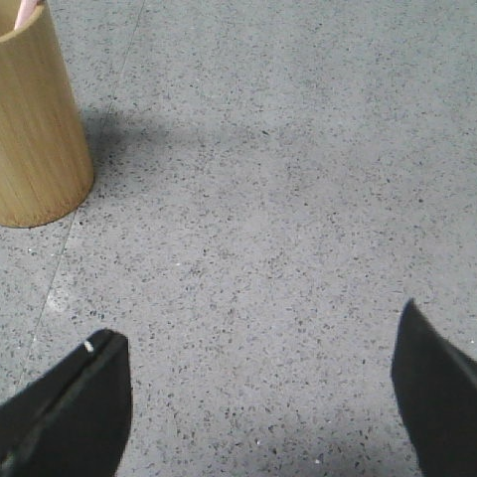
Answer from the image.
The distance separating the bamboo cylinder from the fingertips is twenty centimetres.
